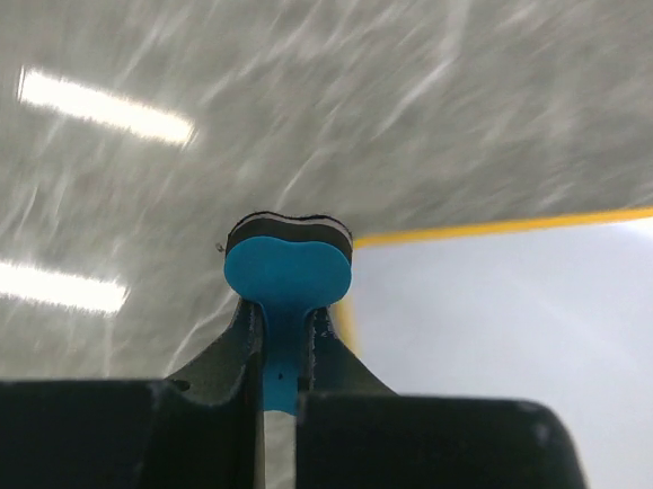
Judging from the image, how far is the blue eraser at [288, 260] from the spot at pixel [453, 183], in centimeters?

25.8 centimeters.

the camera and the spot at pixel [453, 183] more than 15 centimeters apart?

Yes.

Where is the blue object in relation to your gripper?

between the gripper's fingers

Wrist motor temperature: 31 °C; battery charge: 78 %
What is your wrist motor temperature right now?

31 °C

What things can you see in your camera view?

blue and black eraser-like object, white board with yellow edge, grey marbled surface, gripper fingers

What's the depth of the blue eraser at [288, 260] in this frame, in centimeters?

12.1 centimeters.

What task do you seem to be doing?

possibly wiping a whiteboard

